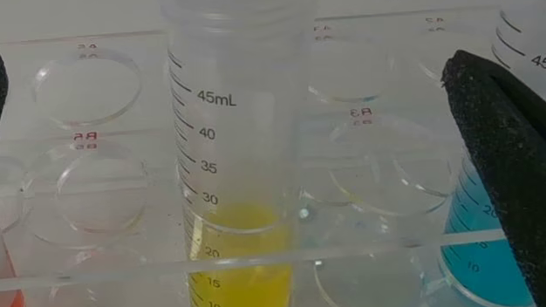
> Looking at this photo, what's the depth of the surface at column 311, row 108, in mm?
259 mm
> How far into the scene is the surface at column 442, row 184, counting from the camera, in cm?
23.8 cm
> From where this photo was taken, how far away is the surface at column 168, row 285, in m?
0.193 m
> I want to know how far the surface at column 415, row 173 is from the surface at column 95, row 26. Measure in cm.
17.1 cm
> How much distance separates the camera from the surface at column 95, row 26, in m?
0.281 m
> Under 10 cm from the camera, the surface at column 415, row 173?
nope
